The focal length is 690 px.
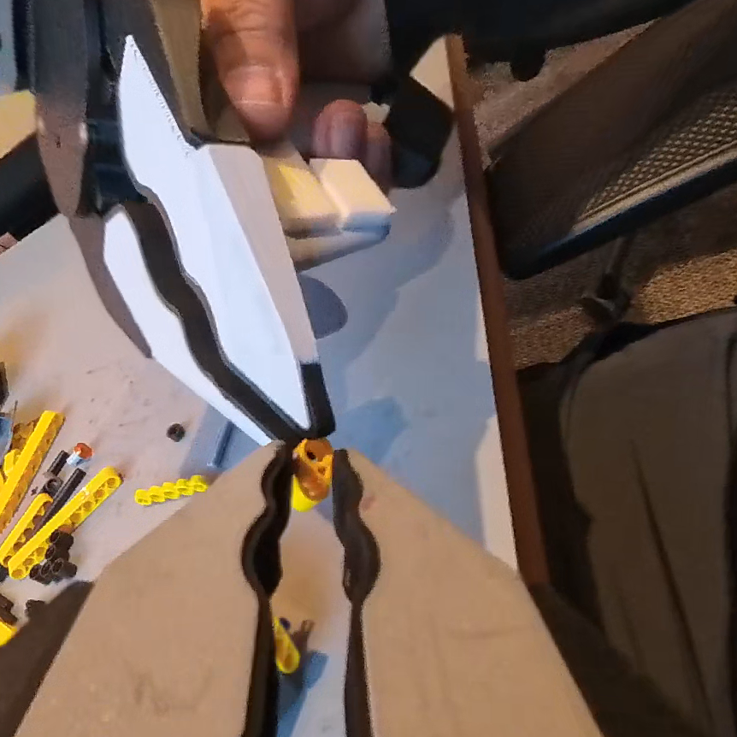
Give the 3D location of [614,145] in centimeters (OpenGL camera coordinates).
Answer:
(9.7, 8.4, -31.6)

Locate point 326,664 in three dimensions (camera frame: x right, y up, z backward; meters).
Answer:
(-0.013, -0.092, -0.198)

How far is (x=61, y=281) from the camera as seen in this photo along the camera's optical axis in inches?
18.10

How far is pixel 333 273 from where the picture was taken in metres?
0.312

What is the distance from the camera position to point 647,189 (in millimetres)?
297

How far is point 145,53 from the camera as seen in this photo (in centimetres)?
16.9

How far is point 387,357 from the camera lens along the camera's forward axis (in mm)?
265

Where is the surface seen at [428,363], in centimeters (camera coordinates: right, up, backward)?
(2.0, -0.1, -25.3)

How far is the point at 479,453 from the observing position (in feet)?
0.718

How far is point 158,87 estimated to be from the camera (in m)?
0.166

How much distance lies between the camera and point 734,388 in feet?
0.910

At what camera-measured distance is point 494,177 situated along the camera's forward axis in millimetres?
346
